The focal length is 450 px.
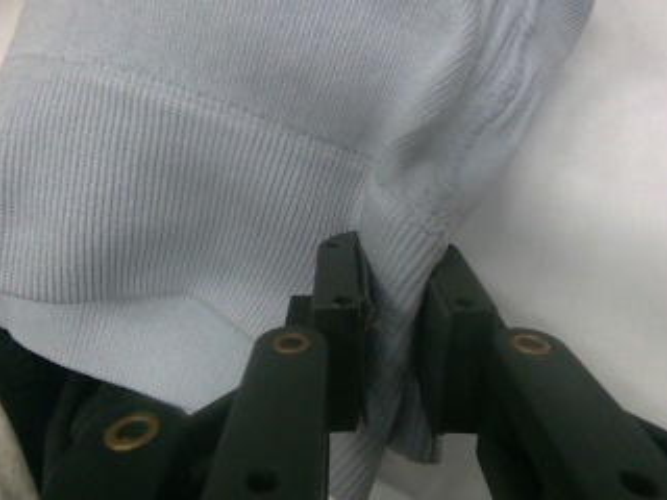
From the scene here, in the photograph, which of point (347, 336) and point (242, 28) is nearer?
point (347, 336)

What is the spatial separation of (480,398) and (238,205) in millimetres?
67

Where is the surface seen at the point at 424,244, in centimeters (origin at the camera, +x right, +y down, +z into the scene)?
(1.8, -0.1, 8.8)

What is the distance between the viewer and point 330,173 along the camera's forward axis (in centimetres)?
10.6

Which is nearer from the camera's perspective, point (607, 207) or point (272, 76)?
point (272, 76)

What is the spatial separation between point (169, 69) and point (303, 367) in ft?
0.232

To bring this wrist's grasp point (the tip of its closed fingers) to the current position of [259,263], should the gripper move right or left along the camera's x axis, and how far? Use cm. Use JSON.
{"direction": "left", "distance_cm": 2.9}

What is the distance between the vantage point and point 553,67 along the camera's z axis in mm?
107

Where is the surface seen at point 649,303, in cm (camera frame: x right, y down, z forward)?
(8.0, 1.4, 11.4)

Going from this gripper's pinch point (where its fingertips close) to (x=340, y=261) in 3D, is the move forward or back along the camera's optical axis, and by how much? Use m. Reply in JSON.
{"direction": "back", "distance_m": 0.021}

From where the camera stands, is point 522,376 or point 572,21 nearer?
point 522,376

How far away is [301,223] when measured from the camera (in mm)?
108

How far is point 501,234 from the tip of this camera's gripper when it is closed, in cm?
4.1

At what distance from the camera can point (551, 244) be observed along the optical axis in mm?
123

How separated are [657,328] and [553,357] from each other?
0.214ft

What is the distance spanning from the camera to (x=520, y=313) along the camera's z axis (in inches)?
4.67

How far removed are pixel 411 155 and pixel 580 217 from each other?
0.060 meters

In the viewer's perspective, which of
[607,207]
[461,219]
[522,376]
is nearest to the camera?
[522,376]

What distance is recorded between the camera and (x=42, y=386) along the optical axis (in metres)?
0.214

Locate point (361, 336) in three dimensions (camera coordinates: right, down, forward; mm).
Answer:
(5, 15, 78)

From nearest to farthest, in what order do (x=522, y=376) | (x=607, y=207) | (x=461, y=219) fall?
(x=522, y=376)
(x=461, y=219)
(x=607, y=207)

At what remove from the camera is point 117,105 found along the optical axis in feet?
0.314

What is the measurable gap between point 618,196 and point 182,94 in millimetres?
117

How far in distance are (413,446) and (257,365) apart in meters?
0.044

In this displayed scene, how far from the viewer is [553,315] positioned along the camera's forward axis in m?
0.117

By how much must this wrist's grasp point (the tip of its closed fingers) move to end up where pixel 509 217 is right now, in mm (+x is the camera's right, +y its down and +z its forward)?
(40, -16, 16)

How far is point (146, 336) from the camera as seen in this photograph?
0.385 feet
